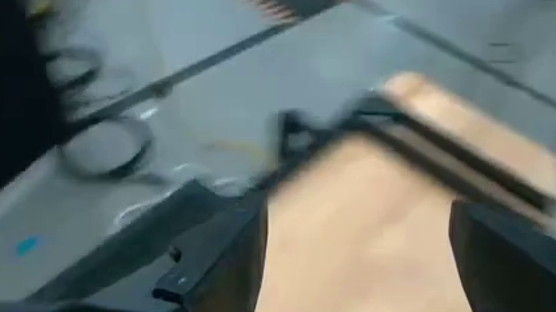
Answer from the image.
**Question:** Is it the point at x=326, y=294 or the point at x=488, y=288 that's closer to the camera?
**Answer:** the point at x=488, y=288

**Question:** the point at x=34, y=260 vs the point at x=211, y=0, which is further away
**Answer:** the point at x=211, y=0

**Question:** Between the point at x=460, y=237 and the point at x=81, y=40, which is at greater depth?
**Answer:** the point at x=81, y=40

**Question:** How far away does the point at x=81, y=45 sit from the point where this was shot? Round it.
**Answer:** 2.1 meters

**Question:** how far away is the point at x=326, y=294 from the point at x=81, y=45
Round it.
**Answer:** 2.1 meters

